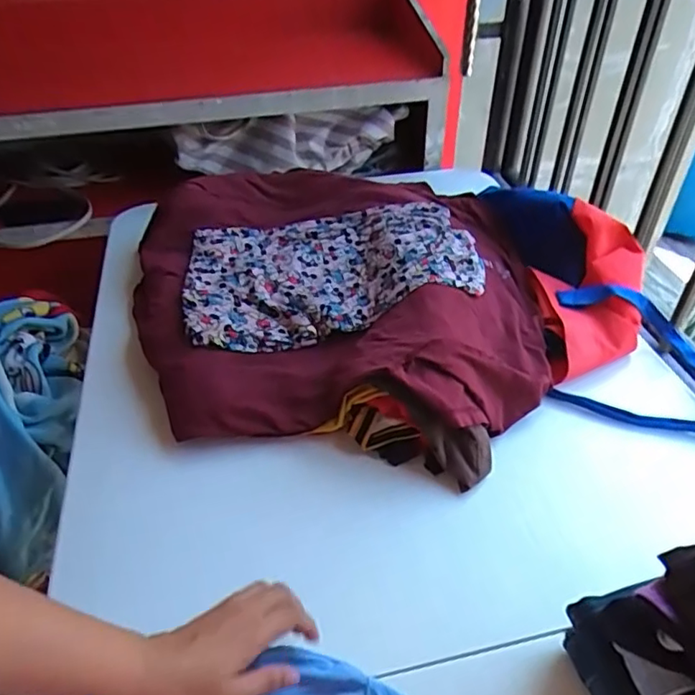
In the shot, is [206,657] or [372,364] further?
[372,364]

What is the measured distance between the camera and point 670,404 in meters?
0.74

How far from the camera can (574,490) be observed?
707 millimetres

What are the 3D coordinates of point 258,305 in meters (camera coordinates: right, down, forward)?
(-0.117, -0.055, 0.753)

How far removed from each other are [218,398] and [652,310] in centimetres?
57.7

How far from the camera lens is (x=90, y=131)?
1012 millimetres

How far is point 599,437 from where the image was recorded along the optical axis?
0.68 m

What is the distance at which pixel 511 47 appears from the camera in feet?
3.52

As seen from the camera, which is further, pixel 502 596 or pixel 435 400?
pixel 502 596

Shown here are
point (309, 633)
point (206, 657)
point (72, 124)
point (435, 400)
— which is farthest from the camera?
point (72, 124)

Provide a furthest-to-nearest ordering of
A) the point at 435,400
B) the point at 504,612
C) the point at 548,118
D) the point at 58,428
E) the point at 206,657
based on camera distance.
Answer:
the point at 548,118 > the point at 58,428 > the point at 504,612 > the point at 435,400 > the point at 206,657

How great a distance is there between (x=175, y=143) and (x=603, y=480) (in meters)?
0.92

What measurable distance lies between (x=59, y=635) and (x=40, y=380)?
57.6cm

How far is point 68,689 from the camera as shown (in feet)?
1.23

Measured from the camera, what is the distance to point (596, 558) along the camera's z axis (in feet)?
2.28

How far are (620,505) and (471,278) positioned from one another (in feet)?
1.10

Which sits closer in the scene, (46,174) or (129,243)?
(129,243)

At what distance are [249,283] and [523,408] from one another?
1.282ft

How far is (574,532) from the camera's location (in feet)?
2.32

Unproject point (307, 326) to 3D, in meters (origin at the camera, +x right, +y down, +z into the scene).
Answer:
(-0.050, -0.027, 0.726)

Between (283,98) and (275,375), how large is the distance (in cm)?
59.0

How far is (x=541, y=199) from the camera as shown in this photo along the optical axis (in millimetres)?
863

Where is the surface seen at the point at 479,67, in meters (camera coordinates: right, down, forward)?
(0.331, -0.704, 1.443)
